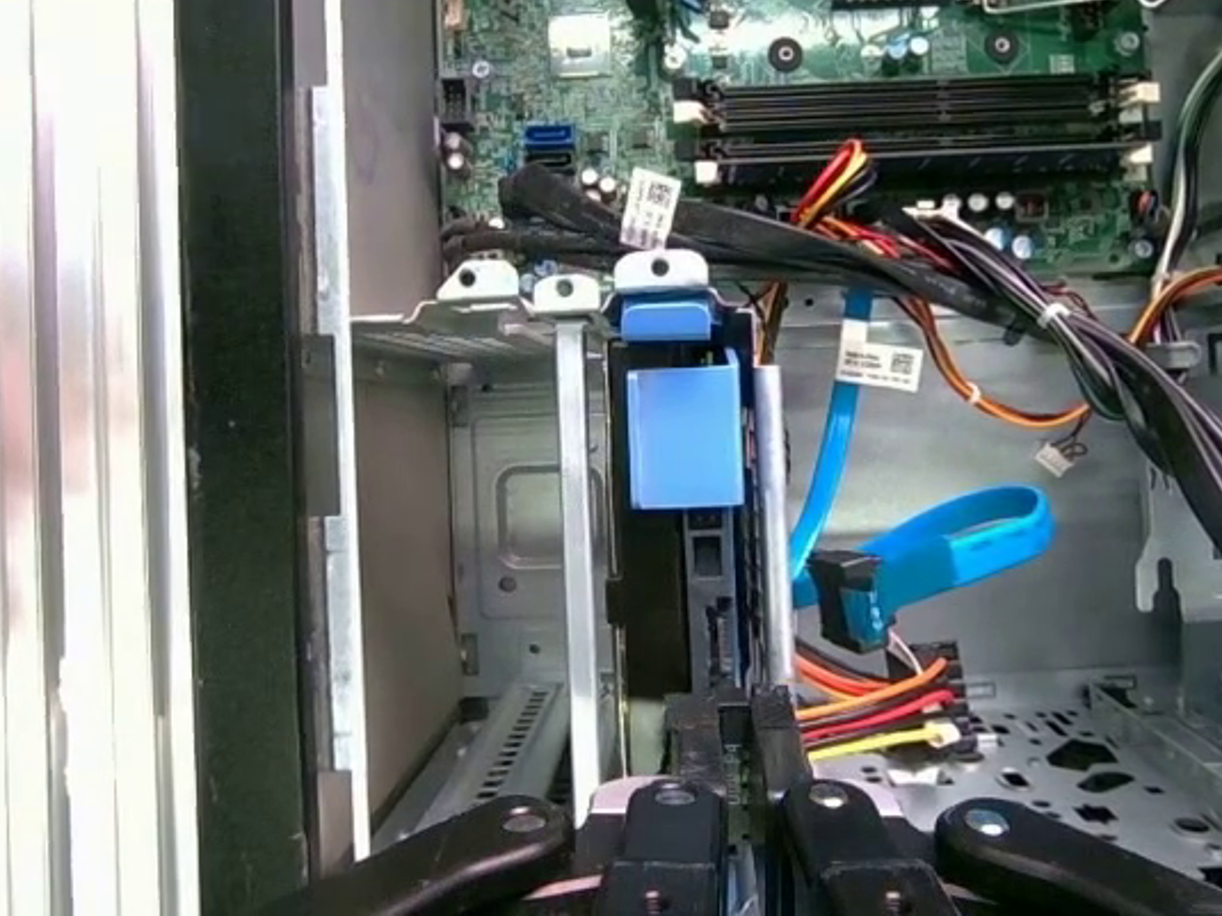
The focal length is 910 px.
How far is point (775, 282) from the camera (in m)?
0.258
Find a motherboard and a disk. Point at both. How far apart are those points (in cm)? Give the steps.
Motherboard: at (864, 5), depth ≈ 31.2 cm
Disk: at (686, 439), depth ≈ 16.9 cm
Offset across the image ≈ 15.4 cm
Depth offset = 31.2 - 16.9 = 14.3 cm
Distance = √(offset across the image² + depth offset²) = √(15.4² + 14.3²) = 21.0 cm
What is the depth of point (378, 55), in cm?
25.5
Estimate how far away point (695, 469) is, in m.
0.169
